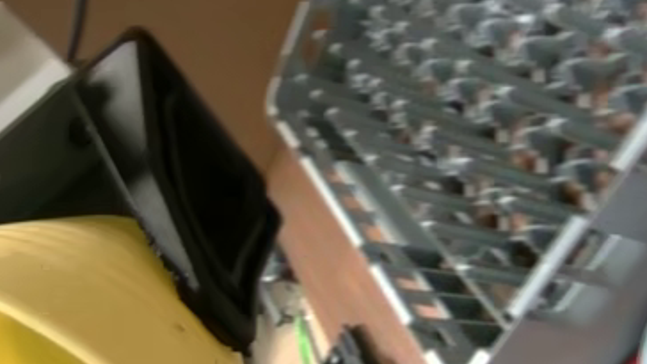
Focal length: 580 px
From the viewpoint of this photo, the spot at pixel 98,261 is 8 centimetres away.
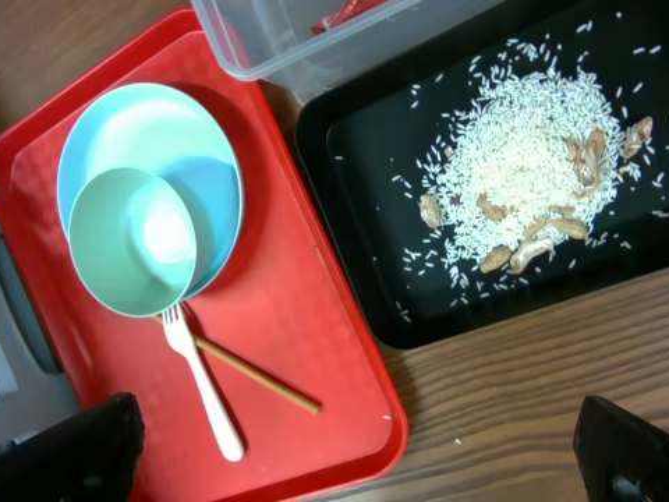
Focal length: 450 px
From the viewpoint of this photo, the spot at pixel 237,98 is 37 centimetres away.
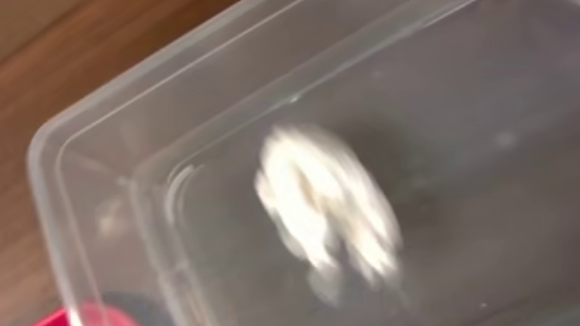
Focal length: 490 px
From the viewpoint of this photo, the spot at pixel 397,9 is 30 centimetres away.
